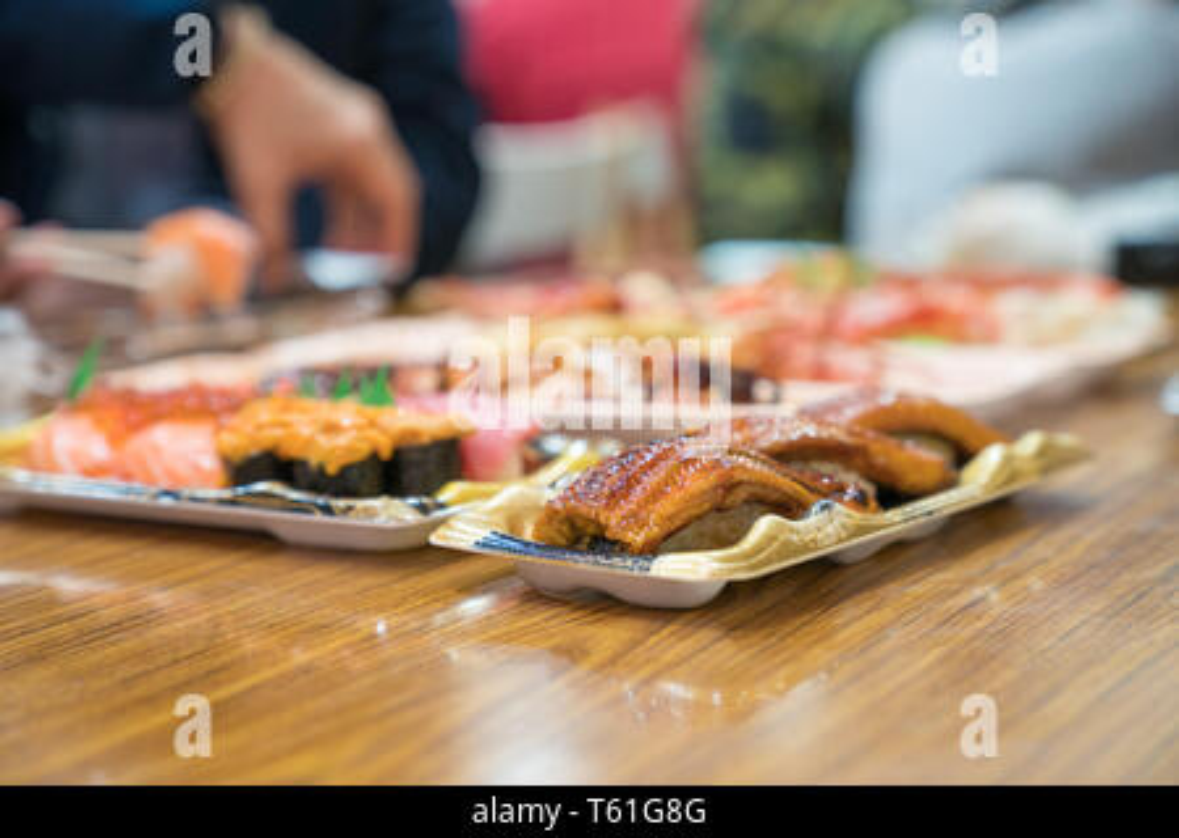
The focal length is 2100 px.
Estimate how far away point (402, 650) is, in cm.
54.6
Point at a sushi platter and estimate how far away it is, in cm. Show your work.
Position in the image: (724, 514)
Edge pixels: (430, 540), (1085, 456)
Size in the image = √((1085 − 430)² + (540 − 456)²) = 660 px
Actual size ≈ 18.2 cm
Depth = focal length × actual size / size in the image = 2100 × 18.2 / 660 = 57.9 cm
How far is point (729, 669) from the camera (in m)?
0.53
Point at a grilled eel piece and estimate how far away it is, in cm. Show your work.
Position in the image: (679, 493)
Edge pixels: (541, 514), (873, 498)
Size in the image = √((873 − 541)² + (514 − 498)²) = 332 px
Actual size ≈ 9.2 cm
Depth = focal length × actual size / size in the image = 2100 × 9.2 / 332 = 58.2 cm
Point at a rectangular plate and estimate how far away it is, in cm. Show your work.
Position in the image: (755, 543)
Edge pixels: (436, 543), (1085, 454)
Size in the image = √((1085 − 436)² + (543 − 454)²) = 655 px
Actual size ≈ 18.2 cm
Depth = focal length × actual size / size in the image = 2100 × 18.2 / 655 = 58.4 cm
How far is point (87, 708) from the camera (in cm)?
50.9
